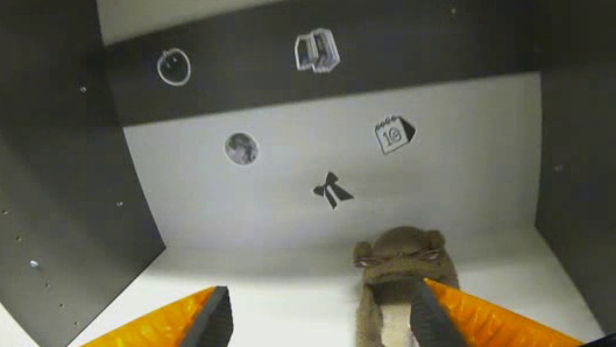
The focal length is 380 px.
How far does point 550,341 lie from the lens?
8.3 centimetres

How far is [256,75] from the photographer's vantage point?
38.9 cm

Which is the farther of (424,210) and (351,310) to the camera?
(424,210)

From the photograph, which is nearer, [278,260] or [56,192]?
[56,192]

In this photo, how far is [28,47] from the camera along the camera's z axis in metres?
0.28

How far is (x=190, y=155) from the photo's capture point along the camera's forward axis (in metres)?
0.45

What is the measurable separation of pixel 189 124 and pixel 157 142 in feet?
0.19

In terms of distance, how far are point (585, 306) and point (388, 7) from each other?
38.3cm

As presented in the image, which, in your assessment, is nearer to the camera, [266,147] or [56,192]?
[56,192]

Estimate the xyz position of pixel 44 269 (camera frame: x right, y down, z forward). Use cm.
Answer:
(-25.9, 11.9, 29.3)

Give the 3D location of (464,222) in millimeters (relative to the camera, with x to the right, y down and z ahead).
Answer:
(188, 72, 421)

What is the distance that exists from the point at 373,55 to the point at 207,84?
0.19 metres

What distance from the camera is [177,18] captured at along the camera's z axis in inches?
14.70

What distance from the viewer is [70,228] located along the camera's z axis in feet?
1.12

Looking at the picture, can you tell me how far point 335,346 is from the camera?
0.30 meters

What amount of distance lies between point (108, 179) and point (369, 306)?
34.0 cm

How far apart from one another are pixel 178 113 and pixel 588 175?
1.432ft

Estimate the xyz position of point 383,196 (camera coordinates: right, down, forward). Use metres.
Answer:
(0.087, 0.031, 0.424)

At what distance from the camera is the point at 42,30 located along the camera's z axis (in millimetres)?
296

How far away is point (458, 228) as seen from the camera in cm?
42.6

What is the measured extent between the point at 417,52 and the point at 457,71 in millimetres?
48
